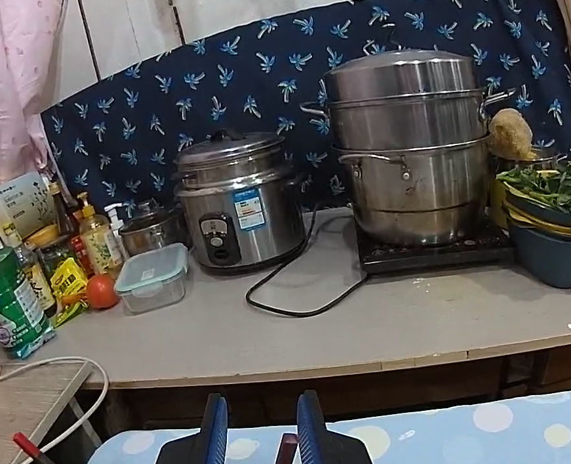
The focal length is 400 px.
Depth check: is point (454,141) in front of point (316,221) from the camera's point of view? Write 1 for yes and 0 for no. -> 1
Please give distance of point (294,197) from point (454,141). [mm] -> 352
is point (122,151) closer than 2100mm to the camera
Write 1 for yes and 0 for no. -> 1
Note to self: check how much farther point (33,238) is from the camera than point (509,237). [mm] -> 276
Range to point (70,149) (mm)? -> 1078
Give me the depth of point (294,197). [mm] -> 835
